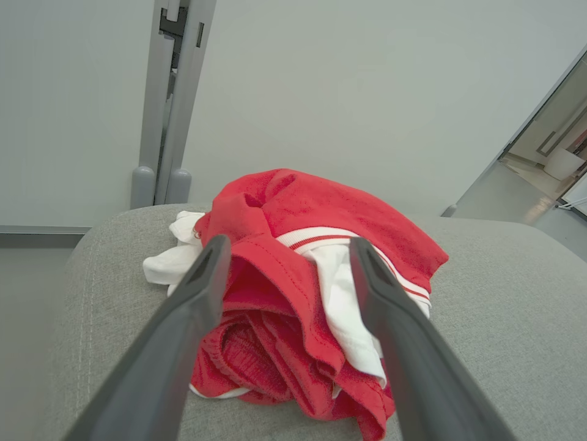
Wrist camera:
Does the spot at x=409, y=93 or the clothing at pixel x=284, y=203 sit farther from the camera?
[A] the clothing at pixel x=284, y=203
[B] the spot at x=409, y=93
B
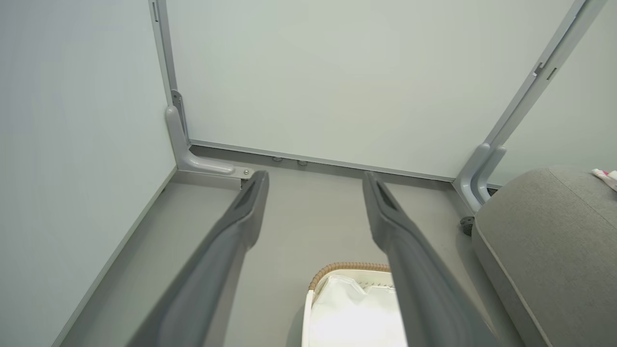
Does the basket at pixel x=347, y=270 or the spot at x=502, y=209 sit farther from the camera?
[A] the spot at x=502, y=209
[B] the basket at pixel x=347, y=270
A
